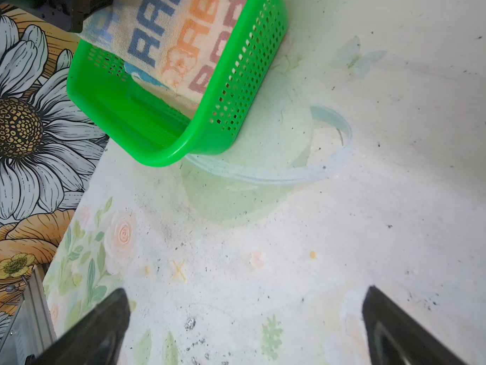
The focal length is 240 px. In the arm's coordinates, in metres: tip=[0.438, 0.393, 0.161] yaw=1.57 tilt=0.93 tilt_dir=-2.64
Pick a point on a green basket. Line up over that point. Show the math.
Green basket: at (126, 124)
Going straight down, the gripper lands at: (332, 271)
Gap right in the image: about -0.218 m
Gap up in the image: about 0.161 m
Image right, in the arm's axes = (cos(yaw), sin(yaw)) = (cos(1.57), sin(1.57)) = (0.001, 1.000)
Image up, in the arm's axes = (-sin(yaw), cos(yaw)) = (-1.000, 0.001)
Move = gap right * image right + gap up * image up = -0.218 * (0.001, 1.000) + 0.161 * (-1.000, 0.001) = (-0.161, -0.218) m
Goal = tip + move = (0.438, 0.393) + (-0.161, -0.218) = (0.277, 0.175) m
Length of the move = sqrt((-0.161)^2 + (-0.218)^2) = 0.271 m
Lined up before moving (within 0.02 m)? 0.271 >= 0.02, so no
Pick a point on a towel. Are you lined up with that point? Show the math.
Towel: at (166, 26)
Going straight down, the gripper lands at: (332, 271)
Gap right in the image: about -0.158 m
Gap up in the image: about 0.276 m
Image right, in the arm's axes = (cos(yaw), sin(yaw)) = (cos(1.57), sin(1.57)) = (0.001, 1.000)
Image up, in the arm's axes = (-sin(yaw), cos(yaw)) = (-1.000, 0.001)
Move = gap right * image right + gap up * image up = -0.158 * (0.001, 1.000) + 0.276 * (-1.000, 0.001) = (-0.276, -0.158) m
Goal = tip + move = (0.438, 0.393) + (-0.276, -0.158) = (0.162, 0.235) m
Length of the move = sqrt((-0.276)^2 + (-0.158)^2) = 0.318 m
Lined up (within 0.02 m)? 0.318 >= 0.02, so no
